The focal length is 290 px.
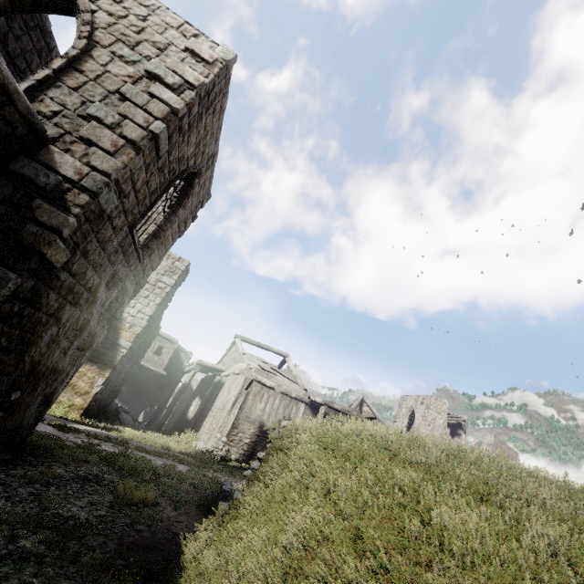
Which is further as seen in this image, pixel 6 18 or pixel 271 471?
pixel 6 18

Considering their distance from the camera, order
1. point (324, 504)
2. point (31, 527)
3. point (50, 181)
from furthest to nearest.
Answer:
point (31, 527) > point (50, 181) > point (324, 504)

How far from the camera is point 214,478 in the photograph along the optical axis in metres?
11.1

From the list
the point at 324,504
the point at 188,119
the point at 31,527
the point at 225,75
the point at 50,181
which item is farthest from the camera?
the point at 225,75

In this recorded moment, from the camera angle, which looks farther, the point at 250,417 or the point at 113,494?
the point at 250,417

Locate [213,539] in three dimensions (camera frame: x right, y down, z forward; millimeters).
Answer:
(-1261, 3957, 4664)

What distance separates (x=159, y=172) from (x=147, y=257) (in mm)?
3400

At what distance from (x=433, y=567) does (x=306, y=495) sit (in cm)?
215

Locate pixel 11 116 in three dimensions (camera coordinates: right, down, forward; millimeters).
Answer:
(-4189, -2622, 4359)

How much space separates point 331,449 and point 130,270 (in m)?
7.24

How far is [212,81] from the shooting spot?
6.75 m

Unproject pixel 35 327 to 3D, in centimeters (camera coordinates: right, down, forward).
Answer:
(-487, 67, 553)

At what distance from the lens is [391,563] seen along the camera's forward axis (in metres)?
2.53

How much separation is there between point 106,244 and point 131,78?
3.40 m

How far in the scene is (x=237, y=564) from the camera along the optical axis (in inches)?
137

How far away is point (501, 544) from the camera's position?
251cm

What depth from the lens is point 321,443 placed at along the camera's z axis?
526 centimetres

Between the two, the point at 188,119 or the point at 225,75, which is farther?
the point at 225,75

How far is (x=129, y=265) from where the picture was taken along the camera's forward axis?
8.20 metres

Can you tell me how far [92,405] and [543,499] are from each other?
1814 cm

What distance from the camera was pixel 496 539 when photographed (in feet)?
7.88

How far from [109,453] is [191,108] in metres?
11.0

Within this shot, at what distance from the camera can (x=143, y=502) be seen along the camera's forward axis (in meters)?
7.59
